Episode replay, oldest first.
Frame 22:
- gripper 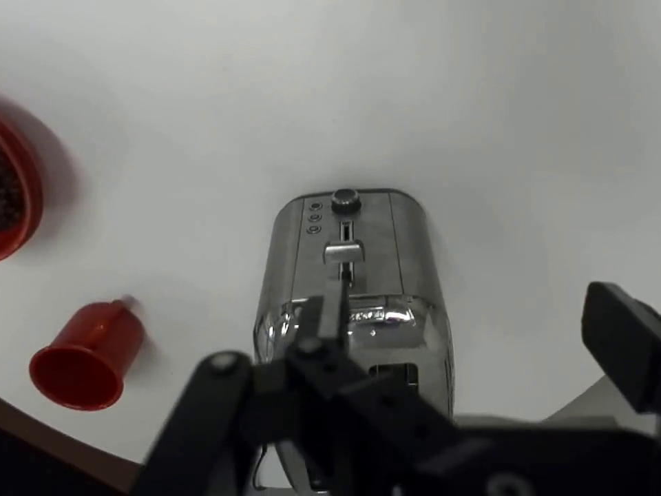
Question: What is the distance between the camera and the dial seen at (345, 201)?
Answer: 43.6 cm

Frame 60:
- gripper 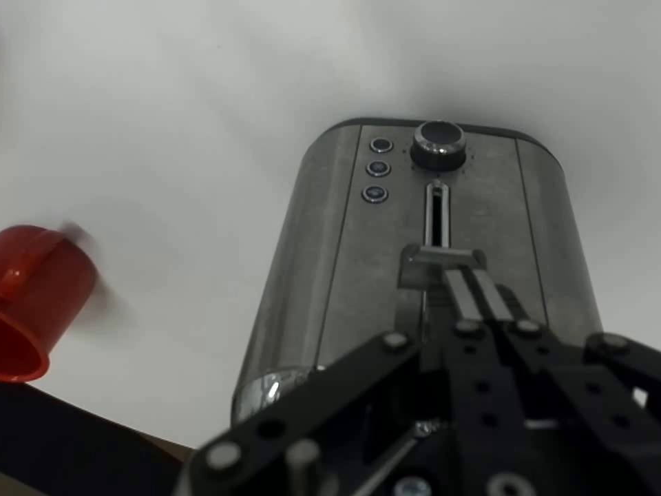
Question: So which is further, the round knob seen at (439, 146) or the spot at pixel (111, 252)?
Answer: the spot at pixel (111, 252)

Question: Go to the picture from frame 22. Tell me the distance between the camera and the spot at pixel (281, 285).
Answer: 37.0 cm

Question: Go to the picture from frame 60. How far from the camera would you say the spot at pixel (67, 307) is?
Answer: 39.8 cm

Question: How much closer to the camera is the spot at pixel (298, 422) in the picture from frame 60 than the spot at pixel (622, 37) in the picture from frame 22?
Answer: 31.8 cm

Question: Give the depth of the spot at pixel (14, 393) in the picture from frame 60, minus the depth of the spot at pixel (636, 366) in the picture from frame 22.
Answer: 76.1 cm

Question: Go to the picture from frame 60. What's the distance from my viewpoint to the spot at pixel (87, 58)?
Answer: 30.0 cm

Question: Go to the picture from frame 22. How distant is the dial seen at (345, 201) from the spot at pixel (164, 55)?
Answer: 19.9 cm

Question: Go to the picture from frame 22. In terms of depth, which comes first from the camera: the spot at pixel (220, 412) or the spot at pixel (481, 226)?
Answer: the spot at pixel (220, 412)

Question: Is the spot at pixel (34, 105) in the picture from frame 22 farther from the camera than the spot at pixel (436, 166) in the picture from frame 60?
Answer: yes

